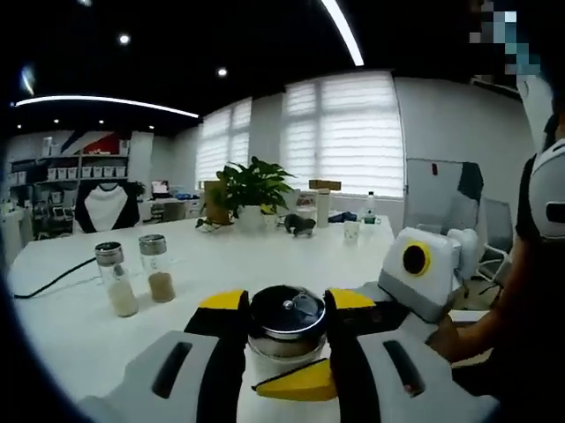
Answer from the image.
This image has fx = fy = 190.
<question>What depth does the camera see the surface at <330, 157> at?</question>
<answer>2.32 m</answer>
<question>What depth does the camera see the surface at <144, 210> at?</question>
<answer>3.13 m</answer>
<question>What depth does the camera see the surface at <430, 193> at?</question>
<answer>1.48 m</answer>
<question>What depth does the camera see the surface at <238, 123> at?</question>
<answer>3.08 m</answer>
